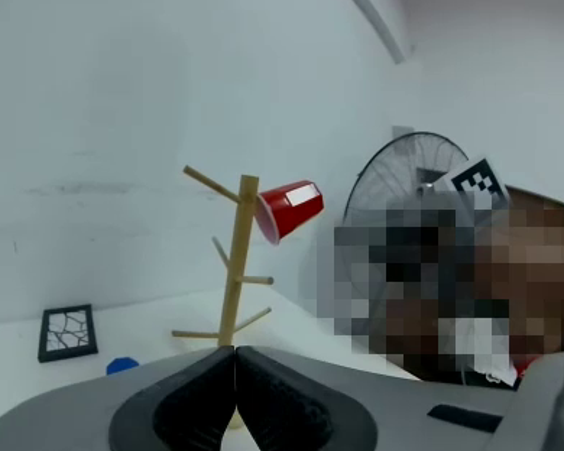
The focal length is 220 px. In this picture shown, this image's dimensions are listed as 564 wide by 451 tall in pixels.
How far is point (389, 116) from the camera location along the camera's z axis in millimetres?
1352

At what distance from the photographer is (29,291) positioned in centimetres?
25.0

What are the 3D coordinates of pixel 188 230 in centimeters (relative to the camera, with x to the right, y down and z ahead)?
(-23.6, 1.1, 52.1)

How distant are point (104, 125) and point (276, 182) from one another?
1.698 feet

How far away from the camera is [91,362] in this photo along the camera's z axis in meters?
0.245

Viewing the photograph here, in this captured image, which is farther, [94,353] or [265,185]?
[265,185]

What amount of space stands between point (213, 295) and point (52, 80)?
64.1 cm

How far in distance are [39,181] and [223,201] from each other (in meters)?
0.435

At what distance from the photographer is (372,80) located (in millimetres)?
1097

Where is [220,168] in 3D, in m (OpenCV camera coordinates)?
(-0.157, -0.153, 0.551)

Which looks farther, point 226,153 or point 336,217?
point 336,217

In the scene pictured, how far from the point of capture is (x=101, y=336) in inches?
12.15

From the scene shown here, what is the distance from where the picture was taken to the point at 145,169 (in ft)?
1.335

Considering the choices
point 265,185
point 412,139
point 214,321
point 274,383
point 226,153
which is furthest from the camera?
point 412,139

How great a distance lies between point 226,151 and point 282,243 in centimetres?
40.5

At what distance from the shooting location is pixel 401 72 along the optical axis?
137.2 centimetres

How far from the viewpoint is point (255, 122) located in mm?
600

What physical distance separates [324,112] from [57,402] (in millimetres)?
971

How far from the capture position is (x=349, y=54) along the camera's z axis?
0.891 metres

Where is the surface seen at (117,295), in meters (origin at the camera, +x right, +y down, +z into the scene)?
(-0.383, 0.167, 0.407)

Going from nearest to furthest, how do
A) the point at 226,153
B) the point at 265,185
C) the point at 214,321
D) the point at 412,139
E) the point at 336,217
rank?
the point at 214,321
the point at 226,153
the point at 265,185
the point at 412,139
the point at 336,217

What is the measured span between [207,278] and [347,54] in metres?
1.117

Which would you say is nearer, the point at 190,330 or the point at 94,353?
the point at 94,353
